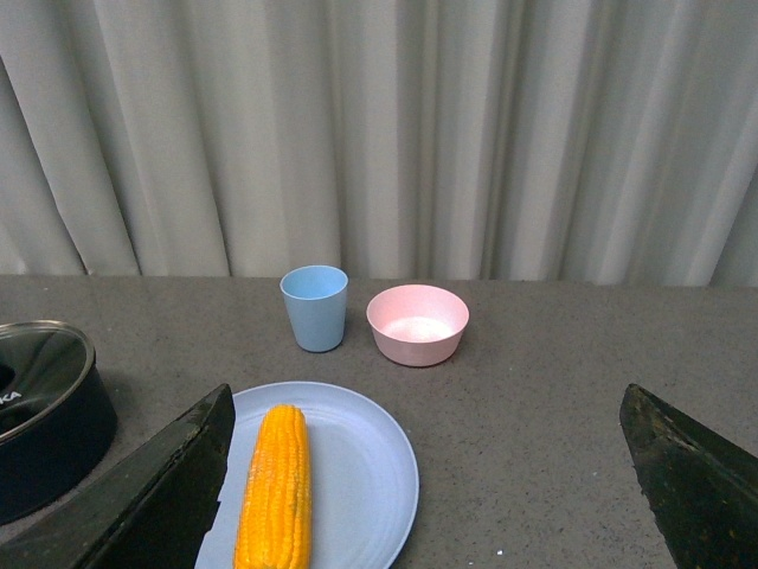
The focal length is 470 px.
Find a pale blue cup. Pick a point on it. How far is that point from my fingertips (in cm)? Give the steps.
Where the fingertips would meet: at (416, 396), depth ≈ 10.0 cm
Pale blue cup: at (320, 320), depth ≈ 53.3 cm
Ahead = object depth - fingertip depth = 53.3 - 10.0 = 43.3 cm
Right of the fingertips ≈ -7.5 cm
Down from the fingertips ≈ 1.2 cm
Total distance = √(ahead² + right² + down²) = √(43.3² + (-7.5)² + 1.2²) = 44.0 cm
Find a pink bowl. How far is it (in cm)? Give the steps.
Pixel: (417, 320)
Edge pixels: (371, 325), (466, 325)
Apparent size = 466 - 371 = 95 px
Physical size ≈ 11.4 cm
Distance = focal length × physical size / apparent size = 470 × 11.4 / 95 = 56.4 cm
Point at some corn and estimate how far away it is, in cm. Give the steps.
Pixel: (275, 518)
Edge pixels: (246, 487), (309, 487)
Apparent size = 309 - 246 = 63 px
Physical size ≈ 4.7 cm
Distance = focal length × physical size / apparent size = 470 × 4.7 / 63 = 35.1 cm
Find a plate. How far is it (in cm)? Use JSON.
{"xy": [364, 468], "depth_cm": 40.9}
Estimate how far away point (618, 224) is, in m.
0.659
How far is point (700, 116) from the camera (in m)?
0.598
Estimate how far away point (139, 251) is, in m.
0.735
